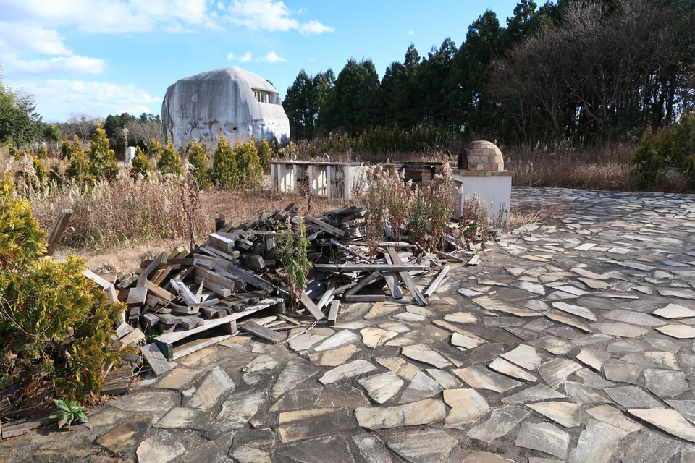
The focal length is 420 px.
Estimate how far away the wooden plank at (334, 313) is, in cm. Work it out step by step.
Endpoints: (336, 299), (330, 324)
Actual span ≈ 23.0 cm
Span in the image = √((336 - 330)² + (324 - 299)²) = 26 px
Distance from the camera = focal length × actual span / span in the image = 420 × 23.0 / 26 = 371.5 cm
